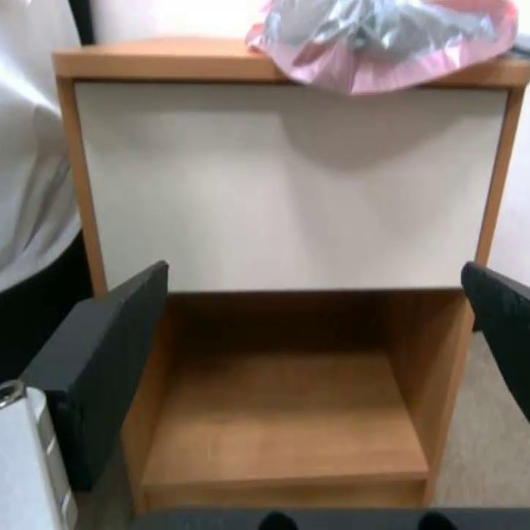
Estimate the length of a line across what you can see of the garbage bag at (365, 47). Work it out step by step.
Real size ≈ 19.7 cm
Edge pixels: (254, 47), (512, 47)
Size in pixels = 512 - 254 = 258 px
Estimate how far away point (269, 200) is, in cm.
31.9
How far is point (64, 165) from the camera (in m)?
0.400
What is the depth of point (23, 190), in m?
0.326
